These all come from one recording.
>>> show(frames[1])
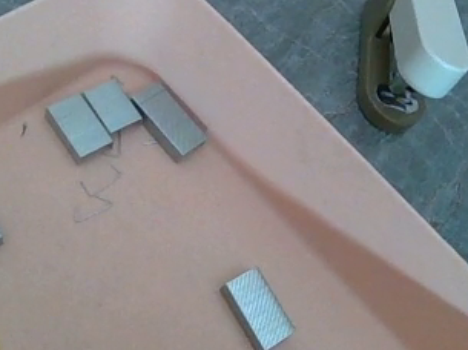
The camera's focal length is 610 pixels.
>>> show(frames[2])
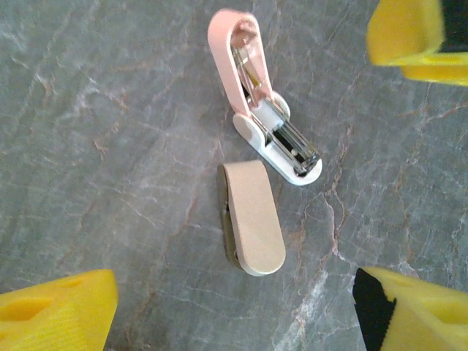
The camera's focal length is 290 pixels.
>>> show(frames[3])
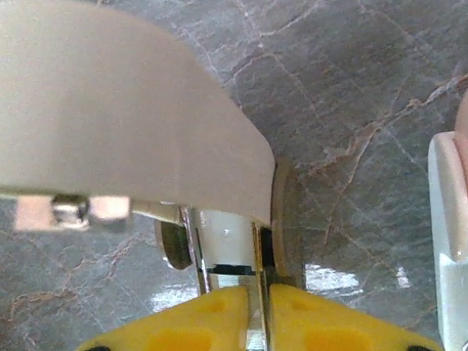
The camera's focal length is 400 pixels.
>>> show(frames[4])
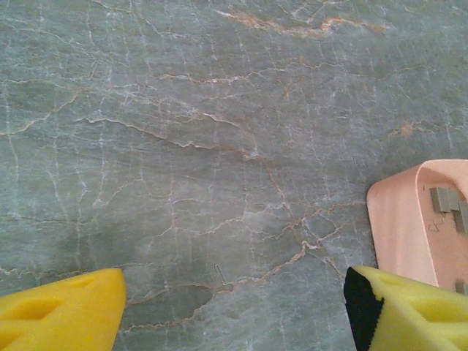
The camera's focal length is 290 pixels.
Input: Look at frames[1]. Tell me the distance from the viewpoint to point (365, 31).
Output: 249mm
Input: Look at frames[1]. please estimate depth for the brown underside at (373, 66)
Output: 239mm
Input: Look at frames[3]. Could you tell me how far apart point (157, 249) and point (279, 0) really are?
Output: 75mm
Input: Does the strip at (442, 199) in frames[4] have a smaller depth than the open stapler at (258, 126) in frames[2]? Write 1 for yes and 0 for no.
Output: 0
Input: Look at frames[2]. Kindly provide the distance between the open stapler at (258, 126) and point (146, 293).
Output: 119mm
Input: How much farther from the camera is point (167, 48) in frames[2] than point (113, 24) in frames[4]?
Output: 34mm
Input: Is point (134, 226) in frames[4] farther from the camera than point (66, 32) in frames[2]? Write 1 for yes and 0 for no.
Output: 0
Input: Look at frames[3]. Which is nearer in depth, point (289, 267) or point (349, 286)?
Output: Point (289, 267)
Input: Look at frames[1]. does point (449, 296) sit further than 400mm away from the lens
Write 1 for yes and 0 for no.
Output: 0
